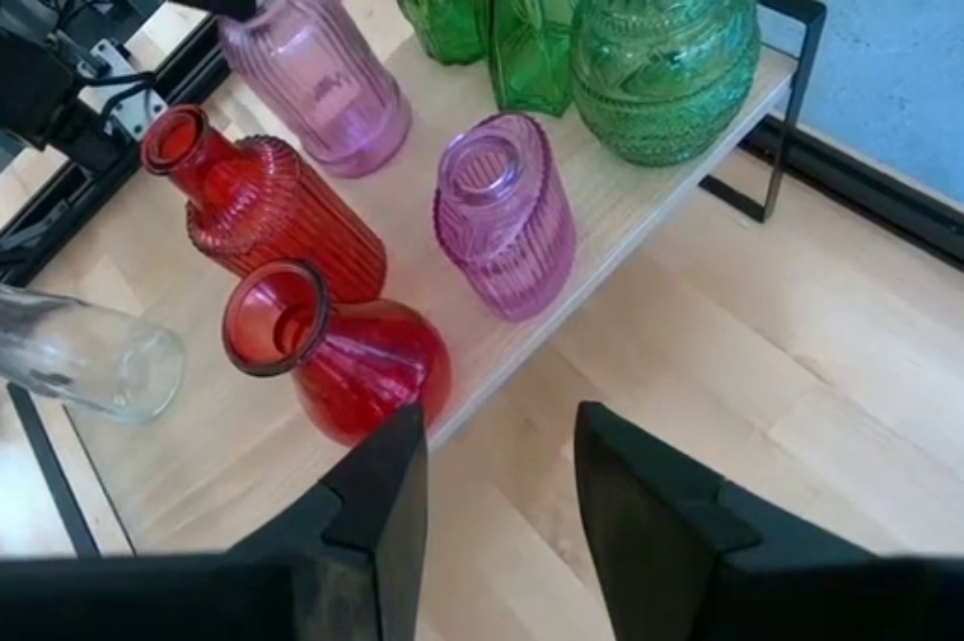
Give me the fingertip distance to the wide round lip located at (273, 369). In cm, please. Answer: ~11.0 cm
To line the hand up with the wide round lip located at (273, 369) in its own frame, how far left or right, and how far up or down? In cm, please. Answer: 6.3 cm left, 2.6 cm down
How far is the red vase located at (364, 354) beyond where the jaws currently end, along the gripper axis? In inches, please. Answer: ~4.7 in
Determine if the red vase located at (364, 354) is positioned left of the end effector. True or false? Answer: true
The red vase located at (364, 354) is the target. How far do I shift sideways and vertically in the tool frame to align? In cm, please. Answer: 3.7 cm left, 3.5 cm down
